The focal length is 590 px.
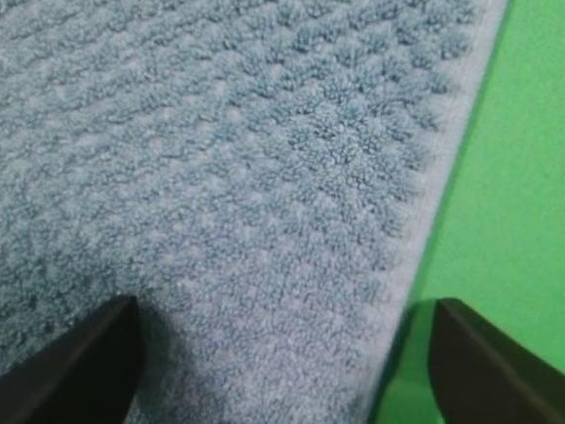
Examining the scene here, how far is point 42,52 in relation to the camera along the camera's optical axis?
143 mm

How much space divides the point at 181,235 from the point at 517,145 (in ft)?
0.260

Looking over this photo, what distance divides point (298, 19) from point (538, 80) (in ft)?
0.181

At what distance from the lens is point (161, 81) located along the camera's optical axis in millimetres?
139

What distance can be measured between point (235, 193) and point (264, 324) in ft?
0.101

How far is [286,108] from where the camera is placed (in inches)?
5.32

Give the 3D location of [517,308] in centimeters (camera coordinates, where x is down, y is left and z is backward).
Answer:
(2.2, -5.4, -13.7)

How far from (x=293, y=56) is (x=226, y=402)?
0.265 ft

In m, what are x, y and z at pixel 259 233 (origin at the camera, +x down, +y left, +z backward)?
(0.005, 0.005, -0.136)

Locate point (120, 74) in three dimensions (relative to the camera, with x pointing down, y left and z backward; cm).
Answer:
(-3.2, 3.8, -14.1)

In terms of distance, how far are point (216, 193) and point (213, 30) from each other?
3.7cm

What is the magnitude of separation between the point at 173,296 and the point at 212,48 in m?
0.058

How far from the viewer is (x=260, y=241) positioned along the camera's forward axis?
0.446 ft

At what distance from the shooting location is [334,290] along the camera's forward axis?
0.135 meters

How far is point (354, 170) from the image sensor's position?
0.441 ft

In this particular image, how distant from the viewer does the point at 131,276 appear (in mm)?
142

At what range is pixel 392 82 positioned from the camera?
133mm

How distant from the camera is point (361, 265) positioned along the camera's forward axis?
13.5 centimetres
